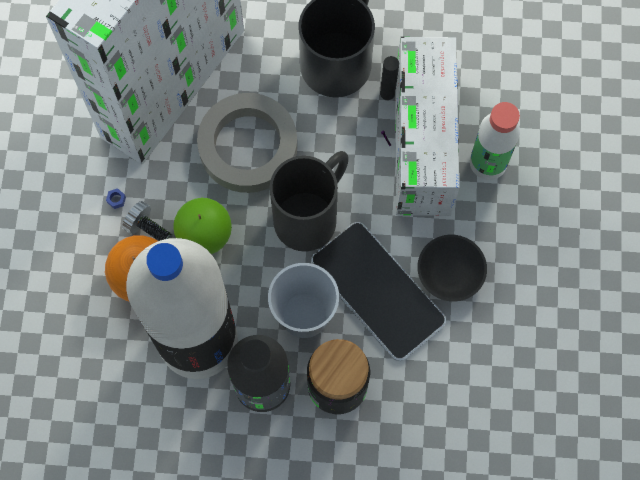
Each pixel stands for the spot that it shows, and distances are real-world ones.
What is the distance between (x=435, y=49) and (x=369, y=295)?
28.2cm

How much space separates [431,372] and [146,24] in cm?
48.2

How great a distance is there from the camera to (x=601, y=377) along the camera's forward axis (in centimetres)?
134.1

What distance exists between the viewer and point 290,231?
1.325 meters

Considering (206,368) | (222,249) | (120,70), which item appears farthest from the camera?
(222,249)

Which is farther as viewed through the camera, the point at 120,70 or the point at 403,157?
the point at 403,157

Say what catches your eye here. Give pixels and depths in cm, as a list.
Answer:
- bowl (452, 268): 137.4 cm
- mug (306, 197): 140.0 cm

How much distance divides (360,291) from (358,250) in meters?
0.048

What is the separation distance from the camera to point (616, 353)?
4.426ft

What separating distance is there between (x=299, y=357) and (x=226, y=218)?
0.173 meters

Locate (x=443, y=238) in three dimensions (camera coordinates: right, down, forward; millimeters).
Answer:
(138, -2, 1367)

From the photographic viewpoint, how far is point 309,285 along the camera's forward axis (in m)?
1.343

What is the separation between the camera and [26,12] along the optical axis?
4.840ft

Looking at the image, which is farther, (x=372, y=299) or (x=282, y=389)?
(x=372, y=299)

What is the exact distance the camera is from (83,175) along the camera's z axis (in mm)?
1412

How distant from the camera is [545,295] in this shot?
1369 millimetres

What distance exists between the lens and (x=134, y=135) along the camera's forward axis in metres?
1.339

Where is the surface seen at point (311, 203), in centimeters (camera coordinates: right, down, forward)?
(-1.0, -4.2, 139.7)
